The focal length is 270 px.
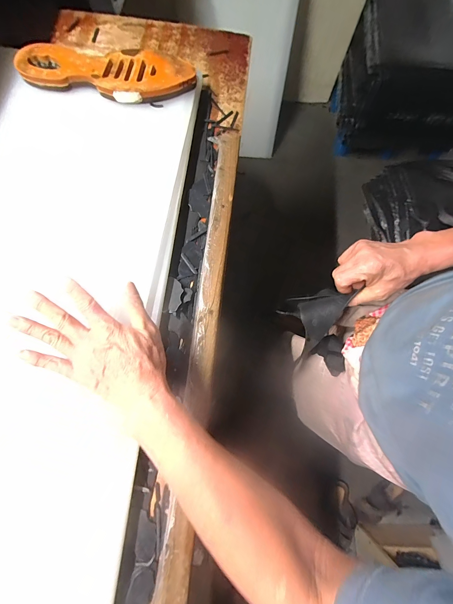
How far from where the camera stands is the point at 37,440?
21.30 inches

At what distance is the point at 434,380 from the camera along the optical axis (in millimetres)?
250

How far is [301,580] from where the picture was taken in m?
0.21

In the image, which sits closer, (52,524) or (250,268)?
(52,524)

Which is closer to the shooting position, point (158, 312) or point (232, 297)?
point (158, 312)

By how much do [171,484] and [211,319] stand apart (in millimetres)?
202

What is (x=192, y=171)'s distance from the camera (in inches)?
18.34

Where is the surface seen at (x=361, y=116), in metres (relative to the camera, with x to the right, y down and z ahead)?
(0.618, -0.847, 1.223)

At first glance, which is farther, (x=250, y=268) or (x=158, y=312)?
(x=250, y=268)

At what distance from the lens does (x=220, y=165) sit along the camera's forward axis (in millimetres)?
464

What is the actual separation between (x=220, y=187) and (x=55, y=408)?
0.57 metres

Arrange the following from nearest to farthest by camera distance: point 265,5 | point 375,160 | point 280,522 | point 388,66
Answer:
point 280,522 → point 388,66 → point 265,5 → point 375,160

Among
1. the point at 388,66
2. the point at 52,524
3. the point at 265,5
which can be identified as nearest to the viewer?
the point at 52,524

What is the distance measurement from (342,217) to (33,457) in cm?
154.9

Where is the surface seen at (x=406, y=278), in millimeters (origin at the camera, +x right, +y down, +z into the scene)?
(245, -32, 363)

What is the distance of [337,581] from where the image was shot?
0.708ft

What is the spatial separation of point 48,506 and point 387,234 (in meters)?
1.39

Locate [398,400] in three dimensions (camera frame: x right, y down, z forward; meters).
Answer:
(0.183, 0.104, 0.283)

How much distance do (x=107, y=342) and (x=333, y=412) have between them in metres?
0.41

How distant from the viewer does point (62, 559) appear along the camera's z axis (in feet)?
1.50

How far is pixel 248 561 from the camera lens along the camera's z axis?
218 millimetres

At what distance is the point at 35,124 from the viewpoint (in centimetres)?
48.0

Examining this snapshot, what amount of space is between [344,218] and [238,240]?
1.941 ft
